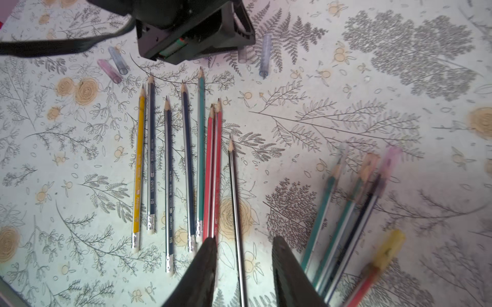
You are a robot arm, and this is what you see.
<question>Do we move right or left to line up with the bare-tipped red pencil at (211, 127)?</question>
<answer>With respect to the fingers, the bare-tipped red pencil at (211, 127) is located on the left.</answer>
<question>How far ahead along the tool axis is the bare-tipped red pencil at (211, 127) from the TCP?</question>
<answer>Measured along the approach axis, the fingertips are short of the bare-tipped red pencil at (211, 127) by 0.121m.</answer>
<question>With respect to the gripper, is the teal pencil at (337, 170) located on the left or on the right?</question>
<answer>Relative to the gripper, the teal pencil at (337, 170) is on the right.</answer>
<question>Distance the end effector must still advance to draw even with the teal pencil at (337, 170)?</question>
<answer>The approach depth from the fingertips to the teal pencil at (337, 170) is about 0.078m.</answer>
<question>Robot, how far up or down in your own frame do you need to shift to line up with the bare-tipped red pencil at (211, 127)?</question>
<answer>Viewed through the wrist-mounted camera, the bare-tipped red pencil at (211, 127) is displaced vertically from the gripper's boresight by 0.024m up.</answer>
